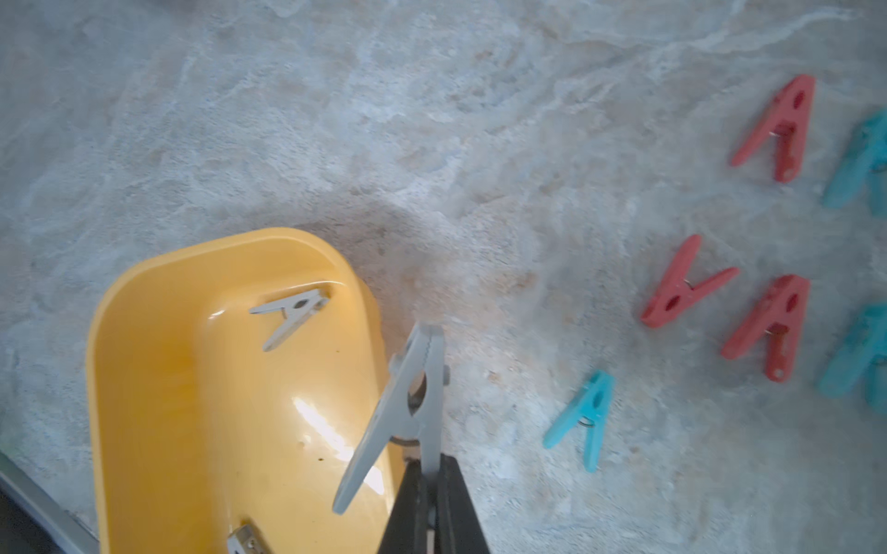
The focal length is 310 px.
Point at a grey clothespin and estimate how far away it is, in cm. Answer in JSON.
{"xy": [408, 416], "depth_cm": 9.0}
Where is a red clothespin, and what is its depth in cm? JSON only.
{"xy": [783, 122], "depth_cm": 17.9}
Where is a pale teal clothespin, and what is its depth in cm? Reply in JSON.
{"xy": [586, 412], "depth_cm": 18.5}
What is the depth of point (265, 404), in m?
0.221
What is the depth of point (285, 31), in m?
0.248
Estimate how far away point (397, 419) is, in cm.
9.0
